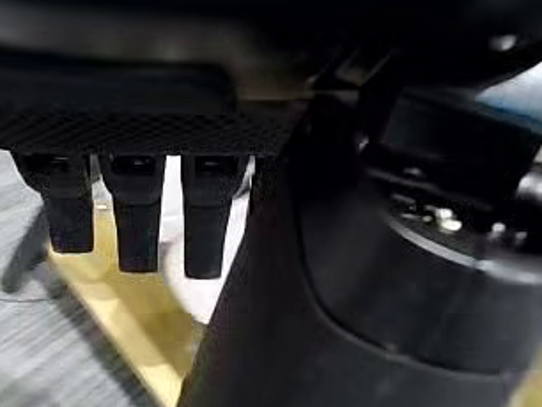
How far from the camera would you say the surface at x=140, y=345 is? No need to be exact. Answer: 61 cm
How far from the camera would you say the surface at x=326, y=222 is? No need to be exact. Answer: 6 cm
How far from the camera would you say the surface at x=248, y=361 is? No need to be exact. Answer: 7 cm
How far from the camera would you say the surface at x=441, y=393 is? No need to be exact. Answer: 7 cm
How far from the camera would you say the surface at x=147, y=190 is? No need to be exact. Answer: 15 cm
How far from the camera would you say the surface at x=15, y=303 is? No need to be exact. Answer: 61 cm
